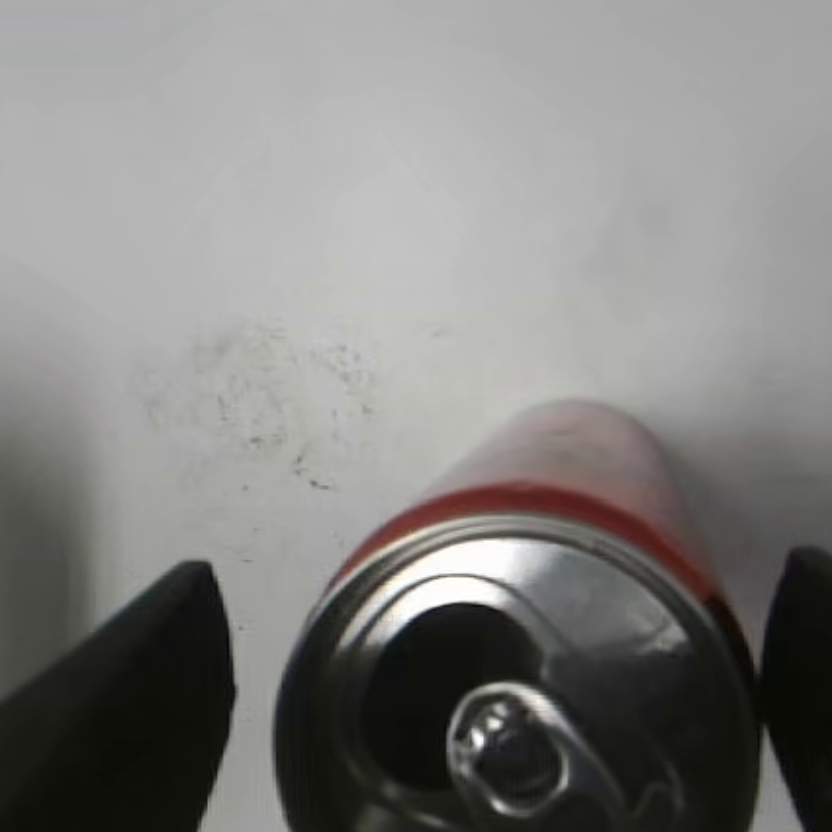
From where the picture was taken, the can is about 11 centimetres away.
